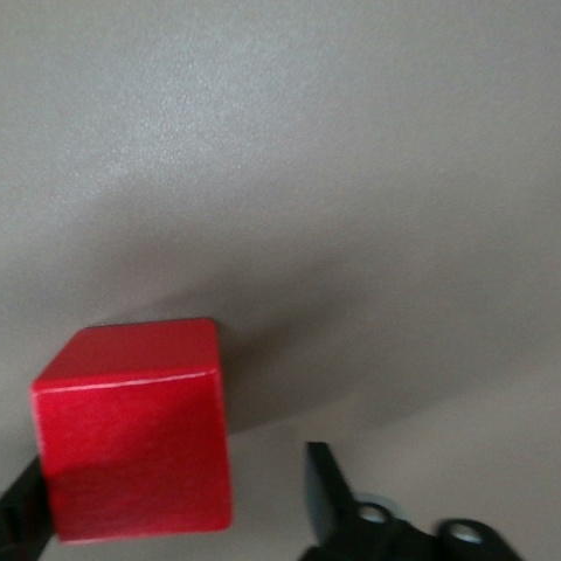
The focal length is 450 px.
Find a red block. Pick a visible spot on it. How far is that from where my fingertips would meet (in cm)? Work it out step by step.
Where the fingertips would meet: pixel (189, 456), depth ≈ 16.4 cm
Red block: pixel (129, 403), depth ≈ 11.7 cm
Ahead = object depth - fingertip depth = 11.7 - 16.4 = -4.7 cm
Right of the fingertips ≈ -1.3 cm
Down from the fingertips ≈ -3.2 cm
Straight-line distance = sqrt(ahead^2 + right^2 + down^2) = sqrt((-4.7)^2 + (-1.3)^2 + (-3.2)^2) = 5.8 cm
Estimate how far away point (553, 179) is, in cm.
15.5
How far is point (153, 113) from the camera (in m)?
0.145
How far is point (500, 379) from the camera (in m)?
0.169
